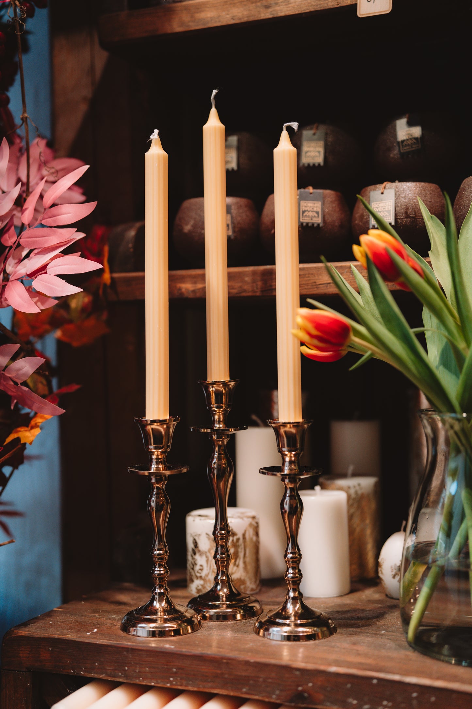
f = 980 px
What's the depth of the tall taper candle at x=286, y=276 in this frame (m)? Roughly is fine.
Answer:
0.84m
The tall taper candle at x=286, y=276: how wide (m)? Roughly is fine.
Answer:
0.02m
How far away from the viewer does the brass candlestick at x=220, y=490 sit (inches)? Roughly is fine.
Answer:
36in
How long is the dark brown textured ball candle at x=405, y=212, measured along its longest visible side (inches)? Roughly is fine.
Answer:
3in
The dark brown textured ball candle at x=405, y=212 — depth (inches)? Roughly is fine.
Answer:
37in
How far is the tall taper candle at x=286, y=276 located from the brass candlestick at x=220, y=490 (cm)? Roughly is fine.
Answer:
21cm
